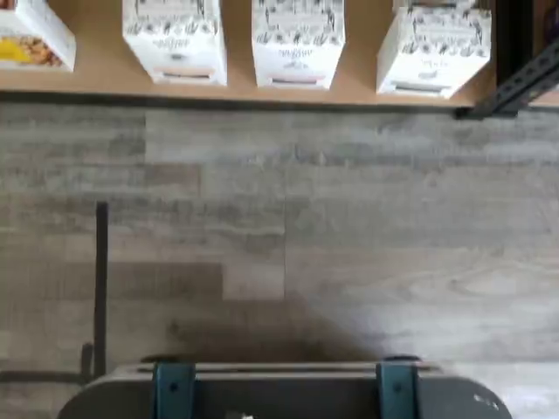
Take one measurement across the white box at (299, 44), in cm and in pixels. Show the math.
Physical size ~ 12.0 cm
Opposite edges: (252, 44), (344, 44)
Size in pixels = 344 - 252 = 92 px
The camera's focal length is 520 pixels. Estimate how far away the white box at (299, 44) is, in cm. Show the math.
Distance from the camera = focal length * physical size / size in pixels = 520 * 12.0 / 92 = 67.8 cm
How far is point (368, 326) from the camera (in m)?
0.907
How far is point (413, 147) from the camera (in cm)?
93.9
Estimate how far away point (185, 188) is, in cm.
92.5
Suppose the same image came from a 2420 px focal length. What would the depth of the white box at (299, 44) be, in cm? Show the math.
Distance from the camera = focal length * physical size / size in pixels = 2420 * 12.0 / 92 = 315.7 cm
